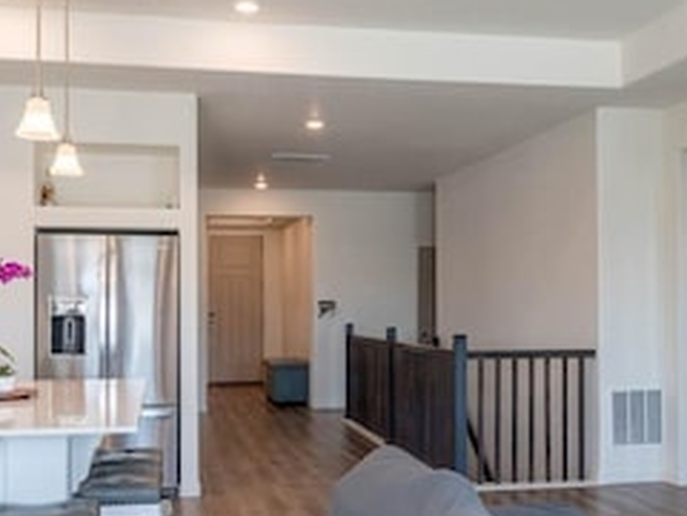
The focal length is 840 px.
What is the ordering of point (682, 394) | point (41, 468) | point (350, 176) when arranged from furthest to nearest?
point (350, 176), point (682, 394), point (41, 468)

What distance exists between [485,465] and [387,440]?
87 cm

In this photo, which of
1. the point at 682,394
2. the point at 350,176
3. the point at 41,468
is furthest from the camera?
the point at 350,176

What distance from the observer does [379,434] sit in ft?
25.1

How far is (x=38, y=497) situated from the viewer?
2.97 meters

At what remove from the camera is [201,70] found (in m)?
5.12

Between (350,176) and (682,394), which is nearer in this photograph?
(682,394)

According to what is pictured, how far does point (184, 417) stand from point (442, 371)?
5.87 feet

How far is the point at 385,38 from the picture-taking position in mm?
5354

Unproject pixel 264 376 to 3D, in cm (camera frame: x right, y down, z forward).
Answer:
(-112, 172, 1187)

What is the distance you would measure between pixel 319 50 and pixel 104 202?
1876 mm

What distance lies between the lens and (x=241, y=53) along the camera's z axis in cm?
514

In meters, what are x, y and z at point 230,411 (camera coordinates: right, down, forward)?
(-1.36, 1.87, 10.01)

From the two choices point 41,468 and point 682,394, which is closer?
point 41,468

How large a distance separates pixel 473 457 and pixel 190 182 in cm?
366

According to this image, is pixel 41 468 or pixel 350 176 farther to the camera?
pixel 350 176

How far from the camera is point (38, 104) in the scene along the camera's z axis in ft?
11.0

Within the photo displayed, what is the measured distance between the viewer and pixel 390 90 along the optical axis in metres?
5.66

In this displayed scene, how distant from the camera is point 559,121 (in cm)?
674

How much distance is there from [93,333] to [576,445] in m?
3.62

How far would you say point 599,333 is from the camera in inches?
243

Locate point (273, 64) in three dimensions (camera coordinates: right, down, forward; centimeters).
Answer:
(-42, -113, 520)

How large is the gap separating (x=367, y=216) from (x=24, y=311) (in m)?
5.85
